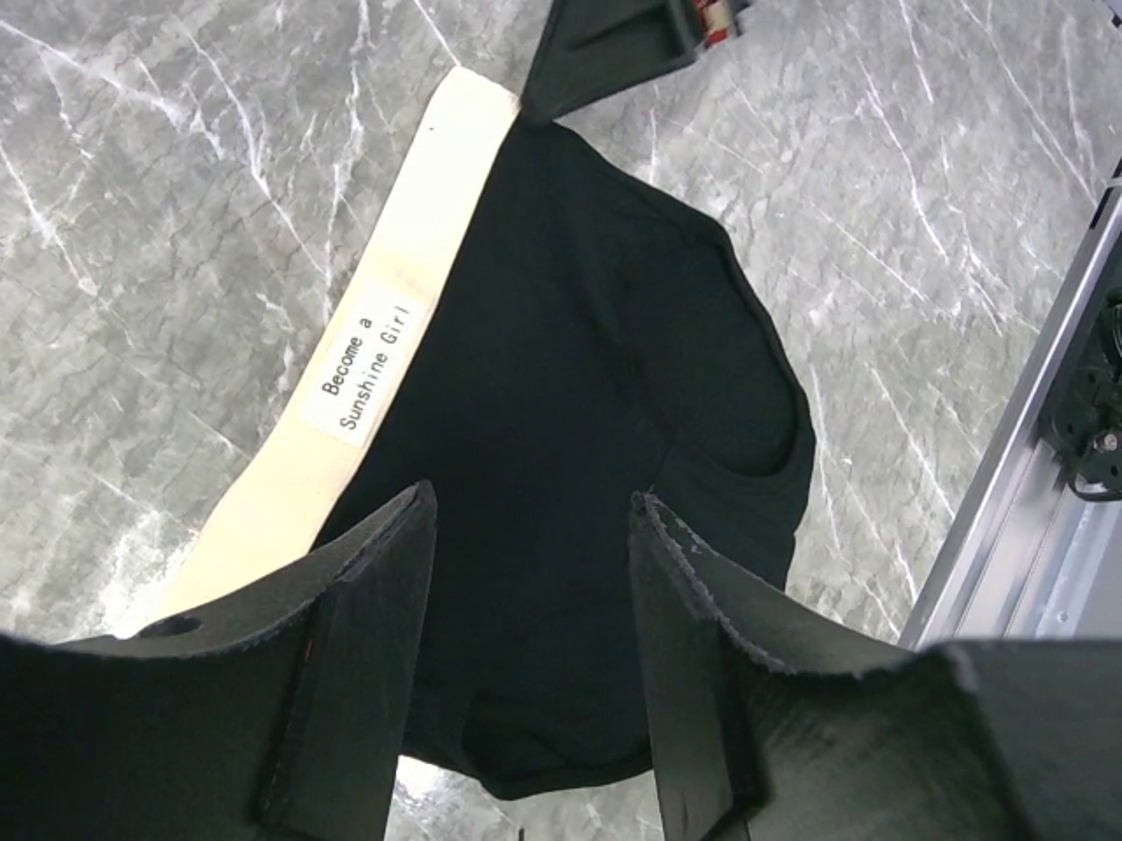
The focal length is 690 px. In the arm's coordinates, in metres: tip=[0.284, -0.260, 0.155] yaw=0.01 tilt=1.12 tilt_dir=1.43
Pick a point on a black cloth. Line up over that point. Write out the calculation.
Black cloth: at (602, 363)
Where the gripper would land: (439, 537)
Error right in the image ≈ 0.069 m
Error up in the image ≈ 0.080 m
Image right, in the arm's axes = (cos(yaw), sin(yaw)) = (cos(0.01), sin(0.01)) = (1.000, 0.010)
Image up, in the arm's axes = (-sin(yaw), cos(yaw)) = (-0.010, 1.000)
Move = error right × image right + error up × image up = 0.069 × (1.000, 0.010) + 0.080 × (-0.010, 1.000) = (0.068, 0.081) m
Goal = tip + move = (0.284, -0.260) + (0.068, 0.081) = (0.352, -0.179) m
Length of the move = √(0.068² + 0.081²) = 0.106 m
Lined up before moving (within 0.02 m)? 0.106 ≥ 0.02, so no
